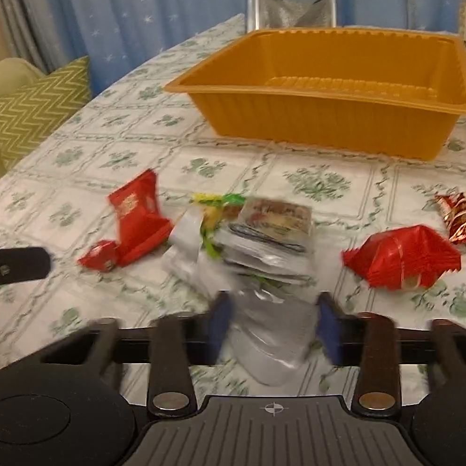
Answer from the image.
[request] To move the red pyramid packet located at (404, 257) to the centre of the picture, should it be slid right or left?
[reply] left
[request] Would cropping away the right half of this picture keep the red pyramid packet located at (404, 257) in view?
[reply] no
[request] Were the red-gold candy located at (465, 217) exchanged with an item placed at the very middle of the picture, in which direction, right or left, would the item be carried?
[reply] right
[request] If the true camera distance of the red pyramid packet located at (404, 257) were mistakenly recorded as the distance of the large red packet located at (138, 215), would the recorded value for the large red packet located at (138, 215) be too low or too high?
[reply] too low
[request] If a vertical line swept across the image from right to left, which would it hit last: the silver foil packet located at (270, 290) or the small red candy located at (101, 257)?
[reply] the small red candy
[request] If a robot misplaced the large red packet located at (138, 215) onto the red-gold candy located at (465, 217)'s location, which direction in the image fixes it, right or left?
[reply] left
